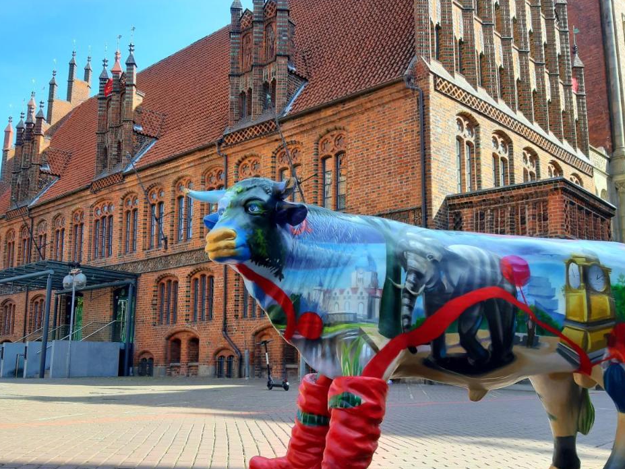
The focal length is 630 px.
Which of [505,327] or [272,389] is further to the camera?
[272,389]

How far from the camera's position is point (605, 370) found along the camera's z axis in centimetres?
385

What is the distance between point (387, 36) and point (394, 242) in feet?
62.7

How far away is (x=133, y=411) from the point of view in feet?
33.0

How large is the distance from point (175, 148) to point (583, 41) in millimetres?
20597

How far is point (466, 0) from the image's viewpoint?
20386 mm

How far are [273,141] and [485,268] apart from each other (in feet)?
63.0

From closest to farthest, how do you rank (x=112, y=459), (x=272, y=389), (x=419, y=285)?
(x=419, y=285) < (x=112, y=459) < (x=272, y=389)

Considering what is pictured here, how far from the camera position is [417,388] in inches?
661

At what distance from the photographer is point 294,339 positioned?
3.74 meters

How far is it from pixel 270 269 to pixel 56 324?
29.7 m

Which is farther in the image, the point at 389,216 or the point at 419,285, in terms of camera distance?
the point at 389,216

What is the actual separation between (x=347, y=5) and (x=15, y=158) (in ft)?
76.6

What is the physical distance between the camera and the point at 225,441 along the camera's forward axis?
6705mm

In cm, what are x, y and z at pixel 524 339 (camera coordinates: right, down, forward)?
(124, 62, 373)

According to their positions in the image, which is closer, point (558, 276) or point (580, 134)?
point (558, 276)

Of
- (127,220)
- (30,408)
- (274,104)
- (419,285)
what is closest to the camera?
(419,285)

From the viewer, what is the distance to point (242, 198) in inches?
147

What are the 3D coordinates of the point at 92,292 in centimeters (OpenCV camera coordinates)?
(-1031, 272, 2914)

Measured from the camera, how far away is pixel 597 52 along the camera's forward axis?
3087cm

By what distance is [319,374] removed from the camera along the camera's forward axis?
4.15m

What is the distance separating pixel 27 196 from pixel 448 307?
36540mm

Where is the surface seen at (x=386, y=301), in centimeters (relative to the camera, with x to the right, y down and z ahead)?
(42, 38, 359)
